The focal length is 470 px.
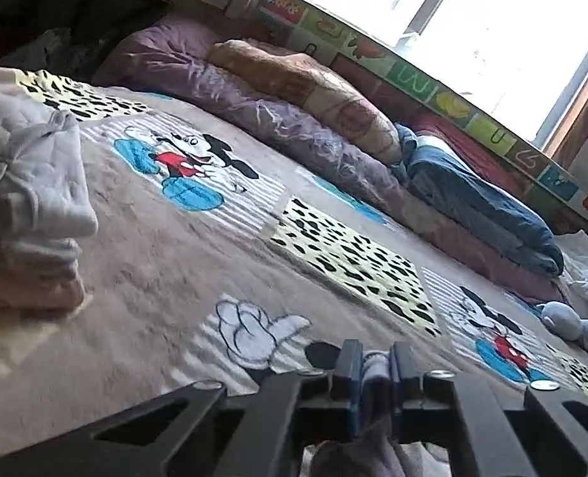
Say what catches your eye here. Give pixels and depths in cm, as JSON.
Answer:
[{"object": "Mickey Mouse blanket", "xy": [132, 290], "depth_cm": 35.8}]

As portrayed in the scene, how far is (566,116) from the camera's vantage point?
156.6cm

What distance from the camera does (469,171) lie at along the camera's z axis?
1.212 m

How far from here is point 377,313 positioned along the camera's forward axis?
560mm

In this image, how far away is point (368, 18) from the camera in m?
1.548

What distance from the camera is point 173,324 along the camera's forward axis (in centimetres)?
34.7

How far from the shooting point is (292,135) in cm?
113.1

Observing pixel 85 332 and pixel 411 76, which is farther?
pixel 411 76

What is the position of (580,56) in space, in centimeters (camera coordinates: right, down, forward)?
(111.6, -74.9, 153.7)

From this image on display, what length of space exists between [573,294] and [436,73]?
928 mm

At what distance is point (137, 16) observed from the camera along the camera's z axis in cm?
144.5

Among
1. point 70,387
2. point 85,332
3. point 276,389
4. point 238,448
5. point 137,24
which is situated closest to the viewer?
point 238,448

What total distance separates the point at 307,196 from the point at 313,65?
0.566 metres

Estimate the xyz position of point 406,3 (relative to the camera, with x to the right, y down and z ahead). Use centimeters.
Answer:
(37.7, -85.7, 153.0)

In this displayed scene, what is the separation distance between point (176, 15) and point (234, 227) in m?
1.138

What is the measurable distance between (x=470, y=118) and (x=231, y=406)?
1599mm

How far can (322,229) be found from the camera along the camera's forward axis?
30.64 inches

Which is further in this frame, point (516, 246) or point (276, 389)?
point (516, 246)
